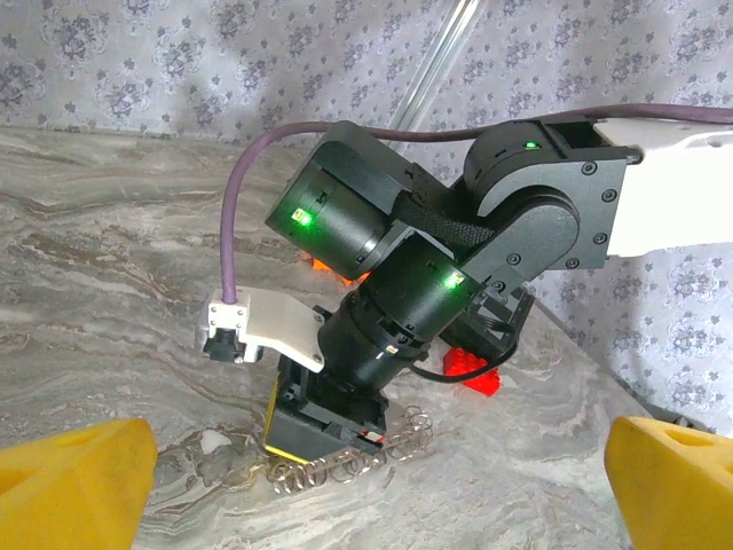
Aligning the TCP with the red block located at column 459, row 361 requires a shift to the right.
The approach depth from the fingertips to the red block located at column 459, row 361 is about 13.9 inches.
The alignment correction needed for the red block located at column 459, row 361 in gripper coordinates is 3.7 inches to the right and 9.3 inches down.
